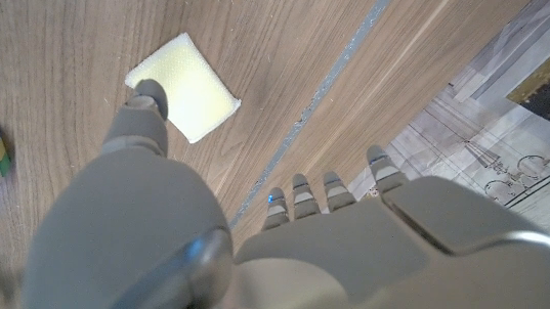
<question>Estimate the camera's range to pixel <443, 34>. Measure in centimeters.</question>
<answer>37.1cm</answer>
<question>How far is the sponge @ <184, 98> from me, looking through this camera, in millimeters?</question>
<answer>254mm</answer>
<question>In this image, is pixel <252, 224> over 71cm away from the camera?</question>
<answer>no</answer>
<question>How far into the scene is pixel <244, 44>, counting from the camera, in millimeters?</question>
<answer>257mm</answer>
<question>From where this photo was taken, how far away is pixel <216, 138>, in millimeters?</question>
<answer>328mm</answer>
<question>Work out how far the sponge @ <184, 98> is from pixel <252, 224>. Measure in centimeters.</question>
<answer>35.8cm</answer>
